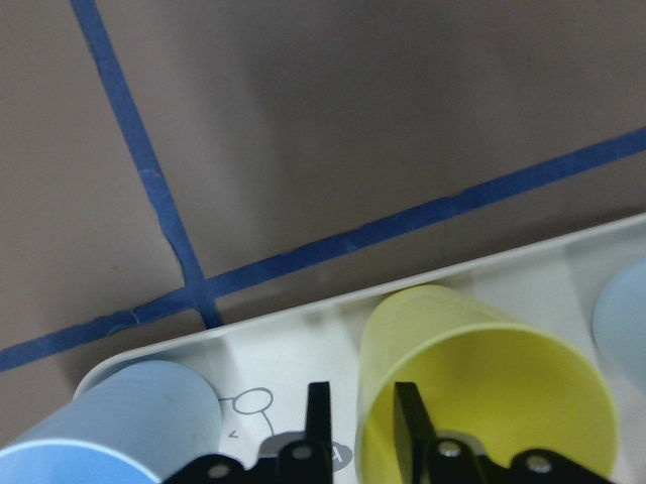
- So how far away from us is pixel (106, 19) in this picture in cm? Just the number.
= 19.2
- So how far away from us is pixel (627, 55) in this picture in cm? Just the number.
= 20.0
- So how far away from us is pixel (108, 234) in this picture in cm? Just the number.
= 20.6
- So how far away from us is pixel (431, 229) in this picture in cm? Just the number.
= 20.9
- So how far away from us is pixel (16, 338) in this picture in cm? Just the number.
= 21.2
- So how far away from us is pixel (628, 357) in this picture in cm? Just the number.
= 17.9
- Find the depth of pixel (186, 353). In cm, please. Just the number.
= 21.1
